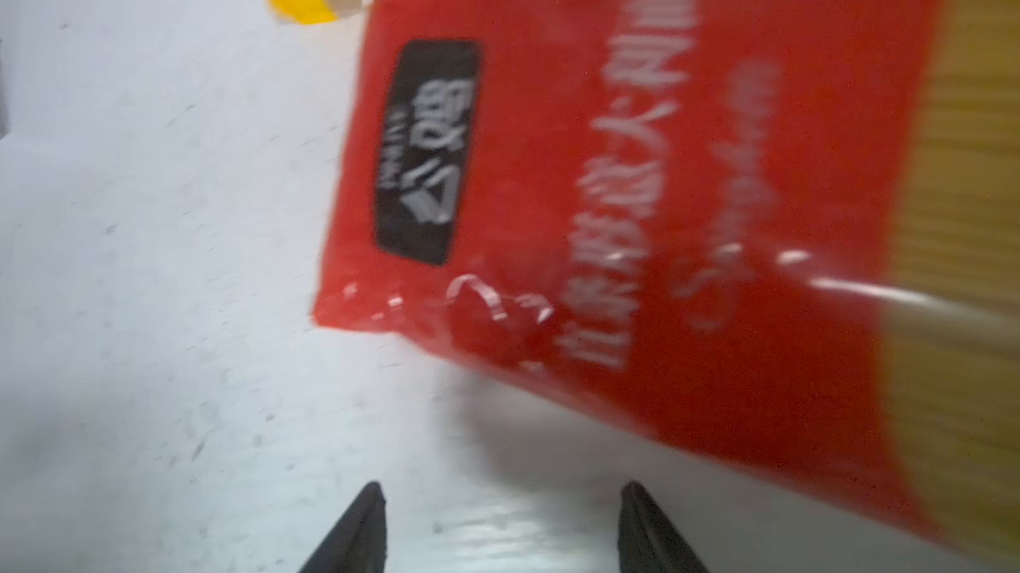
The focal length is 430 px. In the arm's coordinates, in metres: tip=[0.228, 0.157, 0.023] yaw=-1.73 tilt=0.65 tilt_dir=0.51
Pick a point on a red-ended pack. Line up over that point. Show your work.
Red-ended pack: at (657, 179)
Where the gripper would land: (524, 474)
Gap right in the image: about 0.036 m
Gap up in the image: about 0.061 m
Image right, in the arm's axes = (cos(yaw), sin(yaw)) = (cos(-1.73), sin(-1.73)) = (-0.159, -0.987)
Image up, in the arm's axes = (-sin(yaw), cos(yaw)) = (0.987, -0.159)
Move = gap right * image right + gap up * image up = 0.036 * (-0.159, -0.987) + 0.061 * (0.987, -0.159) = (0.054, -0.045) m
New position = tip + move = (0.228, 0.157) + (0.054, -0.045) = (0.282, 0.112) m
Distance to move = sqrt(0.054^2 + (-0.045)^2) = 0.070 m
Lined up before the move (within 0.02 m)? 0.070 >= 0.02, so no
